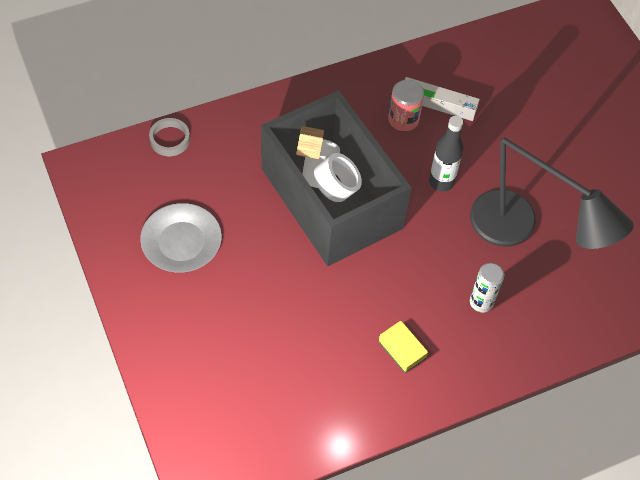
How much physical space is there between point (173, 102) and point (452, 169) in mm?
1439

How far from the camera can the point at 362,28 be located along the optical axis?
12.653 ft

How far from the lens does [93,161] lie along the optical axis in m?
2.57

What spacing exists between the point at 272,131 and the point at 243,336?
45.9 cm

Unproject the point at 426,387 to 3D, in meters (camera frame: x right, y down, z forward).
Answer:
(0.223, 0.308, 2.314)

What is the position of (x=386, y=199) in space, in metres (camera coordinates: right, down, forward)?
(0.141, -0.086, 2.345)

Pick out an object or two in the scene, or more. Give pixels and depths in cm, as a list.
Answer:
- plate (180, 237): 247.0 cm

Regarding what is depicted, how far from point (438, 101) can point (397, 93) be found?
0.14m

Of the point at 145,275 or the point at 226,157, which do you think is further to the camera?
the point at 226,157

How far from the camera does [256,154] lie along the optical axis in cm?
259.7

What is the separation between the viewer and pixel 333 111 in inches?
99.29

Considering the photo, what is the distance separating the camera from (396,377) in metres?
2.32

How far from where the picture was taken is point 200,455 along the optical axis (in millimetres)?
2220

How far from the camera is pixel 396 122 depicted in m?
2.62

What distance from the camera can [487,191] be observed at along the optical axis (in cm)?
255.4

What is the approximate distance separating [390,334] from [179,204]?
0.56 metres

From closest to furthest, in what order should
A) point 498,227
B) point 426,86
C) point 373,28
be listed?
point 498,227 → point 426,86 → point 373,28

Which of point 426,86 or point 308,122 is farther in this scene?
point 426,86
